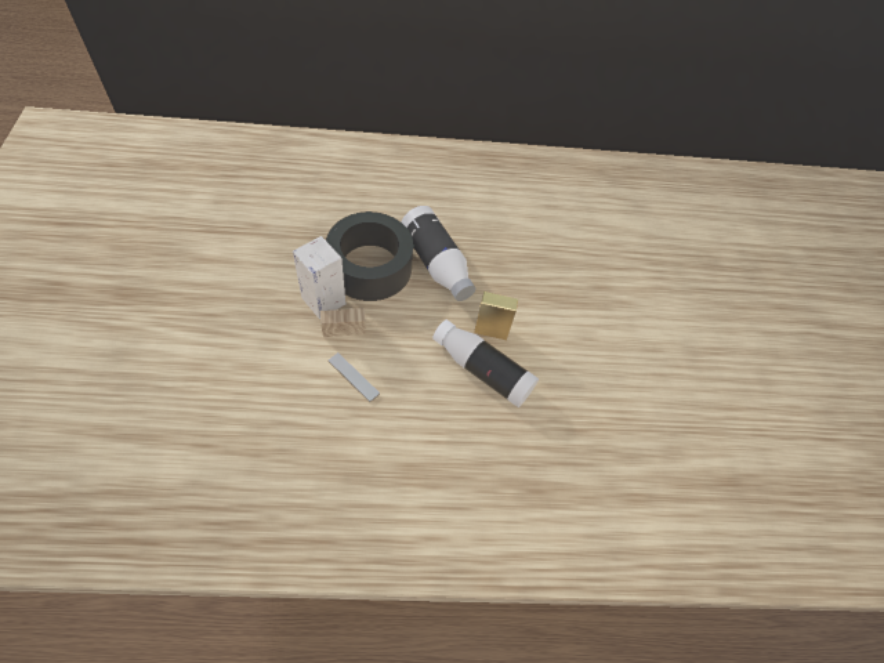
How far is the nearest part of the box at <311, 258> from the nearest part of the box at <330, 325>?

Approx. 8 millimetres.

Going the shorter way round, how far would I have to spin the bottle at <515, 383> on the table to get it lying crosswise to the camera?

Approx. 38°.

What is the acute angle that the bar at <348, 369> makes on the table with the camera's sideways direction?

Approx. 44°.

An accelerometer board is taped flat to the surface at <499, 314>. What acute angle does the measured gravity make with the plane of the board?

Approx. 1°.

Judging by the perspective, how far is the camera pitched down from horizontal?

Approx. 57°.

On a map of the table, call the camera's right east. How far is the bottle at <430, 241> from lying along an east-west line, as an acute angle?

Approx. 62°.

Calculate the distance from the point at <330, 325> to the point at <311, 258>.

Approx. 85 millimetres.

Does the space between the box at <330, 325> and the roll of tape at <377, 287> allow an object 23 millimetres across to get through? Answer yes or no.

Yes.

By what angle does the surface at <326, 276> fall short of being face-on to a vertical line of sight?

Approx. 90°.

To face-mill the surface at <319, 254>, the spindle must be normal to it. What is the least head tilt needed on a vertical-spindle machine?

Approx. 0°.

